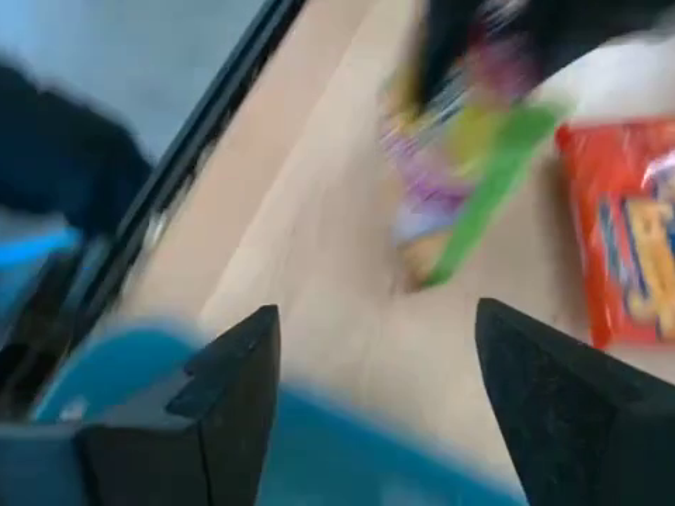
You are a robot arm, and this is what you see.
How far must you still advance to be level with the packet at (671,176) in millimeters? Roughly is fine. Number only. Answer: 150
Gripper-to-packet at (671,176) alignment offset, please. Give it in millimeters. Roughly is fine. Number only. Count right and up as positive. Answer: 176, 8
